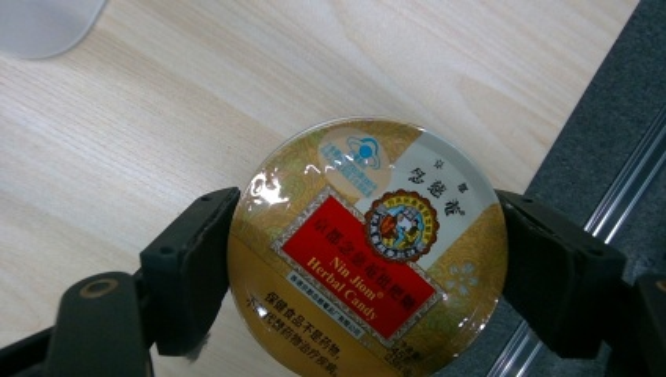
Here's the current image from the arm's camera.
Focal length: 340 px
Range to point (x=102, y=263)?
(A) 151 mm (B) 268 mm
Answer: (A) 151 mm
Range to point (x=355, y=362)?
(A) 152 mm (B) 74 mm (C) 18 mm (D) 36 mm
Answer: (B) 74 mm
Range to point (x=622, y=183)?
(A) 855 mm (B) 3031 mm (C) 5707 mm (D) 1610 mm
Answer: (A) 855 mm
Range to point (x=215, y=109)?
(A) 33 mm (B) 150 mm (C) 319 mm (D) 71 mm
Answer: (B) 150 mm
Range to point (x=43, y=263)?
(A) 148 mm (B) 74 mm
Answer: (A) 148 mm
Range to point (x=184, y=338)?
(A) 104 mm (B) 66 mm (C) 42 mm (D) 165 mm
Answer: (B) 66 mm
